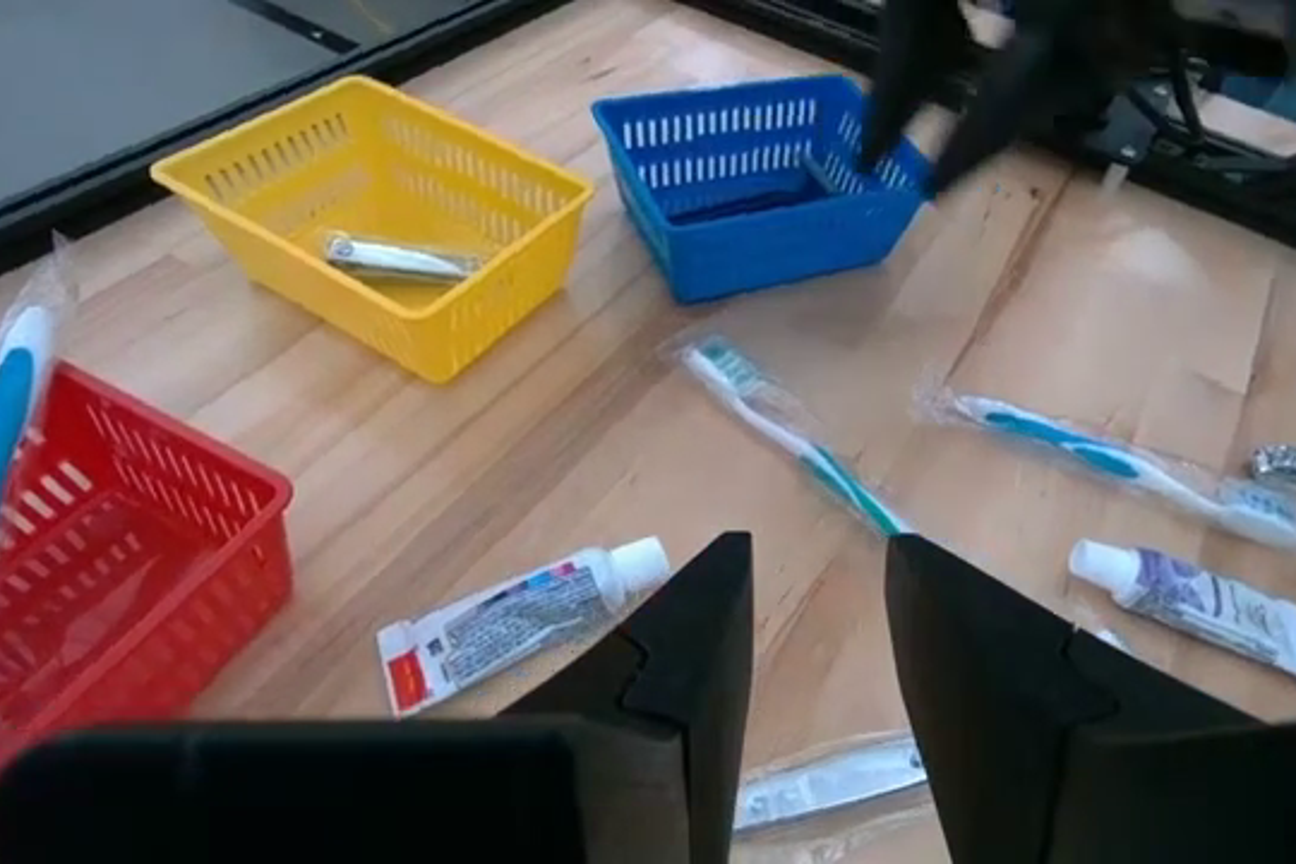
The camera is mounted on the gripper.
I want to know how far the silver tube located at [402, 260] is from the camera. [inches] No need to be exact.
15 in
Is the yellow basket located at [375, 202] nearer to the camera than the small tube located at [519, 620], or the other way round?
The small tube
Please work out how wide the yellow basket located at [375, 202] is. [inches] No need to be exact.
6 in
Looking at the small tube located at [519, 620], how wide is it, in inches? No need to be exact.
1 in
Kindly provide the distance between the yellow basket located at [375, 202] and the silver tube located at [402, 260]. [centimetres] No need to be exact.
6 cm
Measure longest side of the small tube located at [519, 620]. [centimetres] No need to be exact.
10 cm
